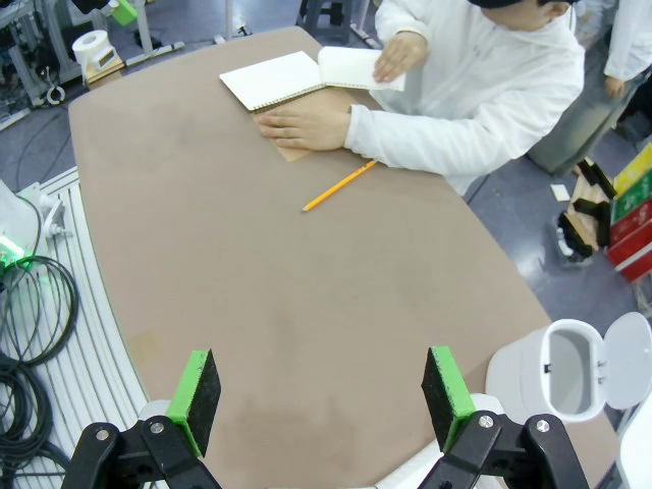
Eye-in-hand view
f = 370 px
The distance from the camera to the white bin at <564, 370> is 45.3 centimeters.
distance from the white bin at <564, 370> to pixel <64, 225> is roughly 97.6 centimeters
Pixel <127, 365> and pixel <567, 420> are 66.4 centimeters apart.
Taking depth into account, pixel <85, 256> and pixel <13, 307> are 20.2 centimeters apart.
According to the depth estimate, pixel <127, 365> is 55.4 centimeters from the camera.
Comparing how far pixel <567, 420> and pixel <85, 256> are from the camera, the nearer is pixel <567, 420>.
